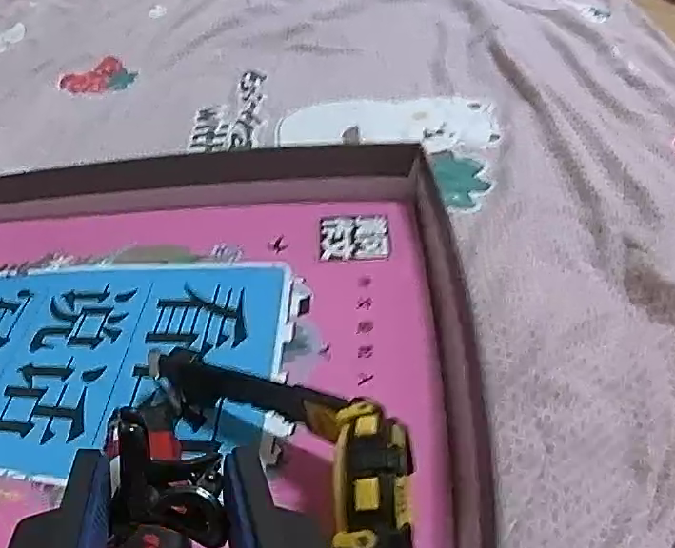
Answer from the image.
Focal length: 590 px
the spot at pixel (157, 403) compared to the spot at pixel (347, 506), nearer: the spot at pixel (347, 506)
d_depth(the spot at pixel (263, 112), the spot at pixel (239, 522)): 30 cm
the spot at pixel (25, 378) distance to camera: 20 cm
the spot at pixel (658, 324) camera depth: 23 cm
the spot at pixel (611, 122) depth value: 36 cm
